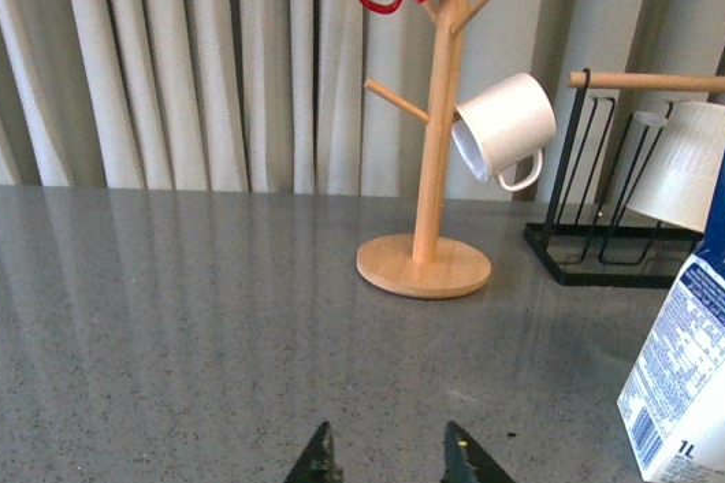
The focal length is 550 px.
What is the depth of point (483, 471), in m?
0.082
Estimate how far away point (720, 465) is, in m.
0.272
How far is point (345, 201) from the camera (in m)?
0.713
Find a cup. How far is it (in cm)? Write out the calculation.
Location: (504, 127)
Opposite edges: (463, 159), (553, 115)
Size in the image = sqrt((553 - 463)^2 + (159 - 115)^2) = 100 px
True size ≈ 8.4 cm
Depth = focal length * true size / size in the image = 550 * 8.4 / 100 = 46.2 cm
